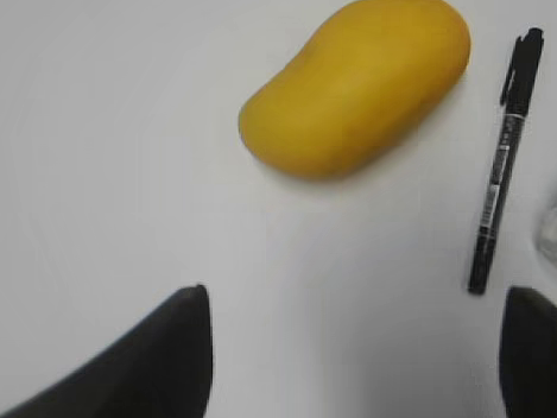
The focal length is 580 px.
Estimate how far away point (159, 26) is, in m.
0.314
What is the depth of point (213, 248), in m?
0.293
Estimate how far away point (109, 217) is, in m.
0.297
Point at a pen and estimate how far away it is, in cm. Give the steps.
Position in the image: (527, 50)
Endpoints: (472, 294), (531, 28)
Apparent span = sqrt((531 - 472)**2 + (294 - 28)**2) = 272 px
Real span ~ 13.8 cm
Depth = focal length * real span / apparent span = 580 * 13.8 / 272 = 29.4 cm
